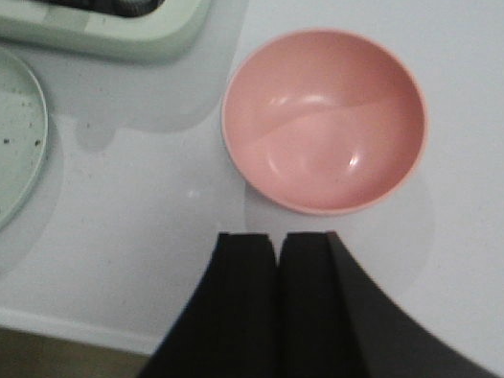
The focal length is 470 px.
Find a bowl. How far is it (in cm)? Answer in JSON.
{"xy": [324, 123], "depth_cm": 36.5}
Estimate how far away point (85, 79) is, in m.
0.393
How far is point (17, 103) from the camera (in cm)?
37.9
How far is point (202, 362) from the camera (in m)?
0.069
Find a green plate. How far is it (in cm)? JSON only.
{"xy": [7, 116], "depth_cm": 37.4}
